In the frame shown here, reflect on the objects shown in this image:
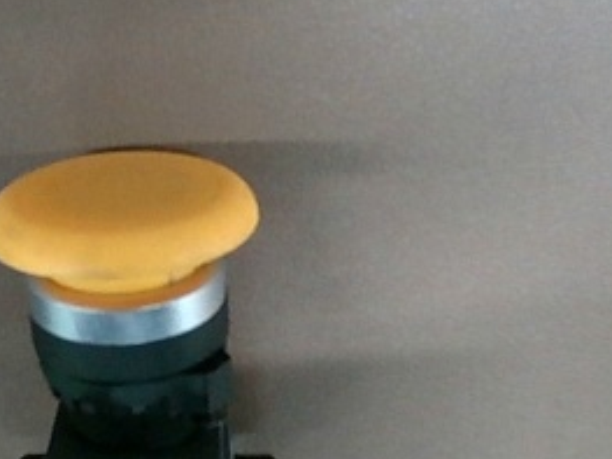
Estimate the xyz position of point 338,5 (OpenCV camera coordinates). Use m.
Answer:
(0.005, -0.035, 0.139)

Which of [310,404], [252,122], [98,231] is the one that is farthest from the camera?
[310,404]

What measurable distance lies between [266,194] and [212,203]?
0.022 metres

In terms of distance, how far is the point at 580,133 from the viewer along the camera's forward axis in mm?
151

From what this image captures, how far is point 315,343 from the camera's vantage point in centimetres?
16.1

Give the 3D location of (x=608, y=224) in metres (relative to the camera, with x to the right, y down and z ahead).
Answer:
(0.050, -0.001, 0.158)

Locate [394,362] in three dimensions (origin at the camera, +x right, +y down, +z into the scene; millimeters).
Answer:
(15, 23, 164)

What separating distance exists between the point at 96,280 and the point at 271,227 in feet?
0.125

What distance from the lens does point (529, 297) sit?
162 mm

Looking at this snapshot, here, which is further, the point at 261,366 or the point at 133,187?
the point at 261,366

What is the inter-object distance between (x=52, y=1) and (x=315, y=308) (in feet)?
0.223

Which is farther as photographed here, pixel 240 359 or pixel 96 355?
pixel 240 359

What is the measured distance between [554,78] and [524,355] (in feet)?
0.165

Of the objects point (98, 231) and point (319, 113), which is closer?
point (98, 231)

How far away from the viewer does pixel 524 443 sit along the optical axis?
0.570 ft

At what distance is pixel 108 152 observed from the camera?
14.3 cm

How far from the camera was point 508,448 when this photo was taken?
0.174 m

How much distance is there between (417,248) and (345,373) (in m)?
0.027

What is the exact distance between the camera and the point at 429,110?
0.147m

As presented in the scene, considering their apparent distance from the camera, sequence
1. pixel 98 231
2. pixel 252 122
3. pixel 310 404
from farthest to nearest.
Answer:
pixel 310 404, pixel 252 122, pixel 98 231

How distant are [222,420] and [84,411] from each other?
0.072 ft

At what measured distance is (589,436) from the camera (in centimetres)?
17.4

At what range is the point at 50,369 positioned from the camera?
0.424ft
